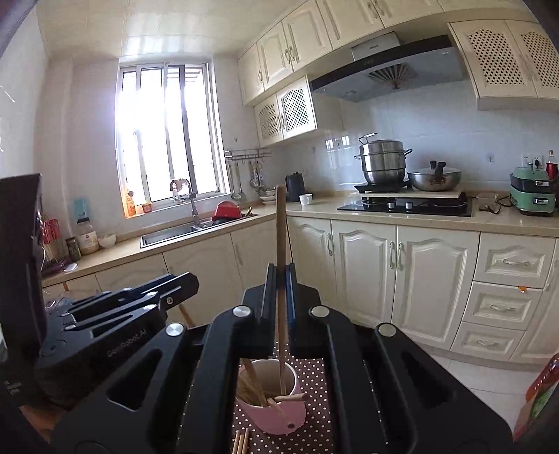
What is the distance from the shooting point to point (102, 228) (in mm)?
1192

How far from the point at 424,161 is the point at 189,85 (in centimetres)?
210.2

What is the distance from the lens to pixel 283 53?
4.315 ft

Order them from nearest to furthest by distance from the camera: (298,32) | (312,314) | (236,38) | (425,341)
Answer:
(312,314), (425,341), (298,32), (236,38)

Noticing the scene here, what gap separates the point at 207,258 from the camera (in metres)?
1.19

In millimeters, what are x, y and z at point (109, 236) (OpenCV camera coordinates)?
(-1199, 146, 1158)

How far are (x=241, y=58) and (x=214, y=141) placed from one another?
93.5 cm

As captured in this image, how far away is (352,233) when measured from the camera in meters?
1.11

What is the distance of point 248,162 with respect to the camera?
1979mm

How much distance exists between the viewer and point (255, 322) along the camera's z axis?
75 millimetres

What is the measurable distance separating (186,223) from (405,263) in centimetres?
154.4

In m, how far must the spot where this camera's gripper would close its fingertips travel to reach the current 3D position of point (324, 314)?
0.06

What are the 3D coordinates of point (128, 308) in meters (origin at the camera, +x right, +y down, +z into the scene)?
(-0.084, 0.051, 0.090)

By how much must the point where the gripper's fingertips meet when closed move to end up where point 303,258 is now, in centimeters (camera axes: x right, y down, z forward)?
(16.3, 26.5, 137.0)

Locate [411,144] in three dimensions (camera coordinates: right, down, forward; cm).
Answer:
(89.4, -48.9, 121.6)

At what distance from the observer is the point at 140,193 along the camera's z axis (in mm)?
1474

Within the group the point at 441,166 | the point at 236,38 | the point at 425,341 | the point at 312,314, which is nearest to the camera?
the point at 312,314

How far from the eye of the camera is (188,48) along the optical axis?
4.567 ft

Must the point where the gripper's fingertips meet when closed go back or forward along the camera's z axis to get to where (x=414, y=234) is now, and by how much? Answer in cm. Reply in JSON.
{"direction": "forward", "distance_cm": 69.3}

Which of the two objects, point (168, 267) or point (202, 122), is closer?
point (168, 267)

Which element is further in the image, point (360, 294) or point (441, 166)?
point (360, 294)

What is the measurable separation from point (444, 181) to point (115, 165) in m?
2.07

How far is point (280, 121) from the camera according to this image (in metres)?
1.74

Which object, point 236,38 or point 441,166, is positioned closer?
point 441,166

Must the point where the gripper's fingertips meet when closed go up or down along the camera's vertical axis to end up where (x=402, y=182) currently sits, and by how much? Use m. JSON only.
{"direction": "up", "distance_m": 0.234}

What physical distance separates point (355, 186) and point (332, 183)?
0.70 m

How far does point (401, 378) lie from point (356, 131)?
1755 millimetres
